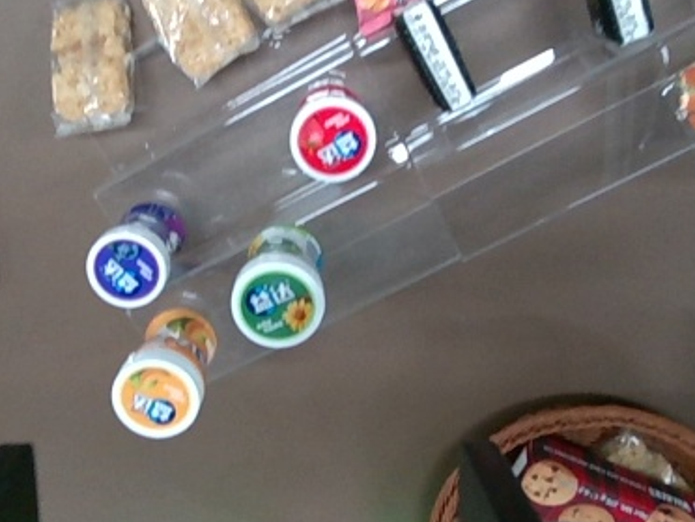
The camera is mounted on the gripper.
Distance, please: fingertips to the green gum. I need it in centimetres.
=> 26.9 cm
